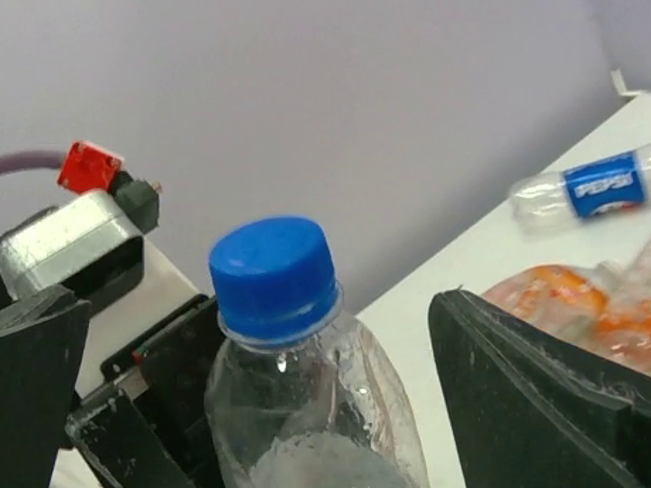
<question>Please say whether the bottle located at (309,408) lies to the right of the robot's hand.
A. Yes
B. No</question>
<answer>A. Yes</answer>
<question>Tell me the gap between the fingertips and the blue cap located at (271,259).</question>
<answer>0.014 meters</answer>
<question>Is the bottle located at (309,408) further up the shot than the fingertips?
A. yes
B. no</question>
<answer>B. no</answer>
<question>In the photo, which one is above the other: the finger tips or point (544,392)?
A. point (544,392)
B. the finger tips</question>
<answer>B. the finger tips</answer>
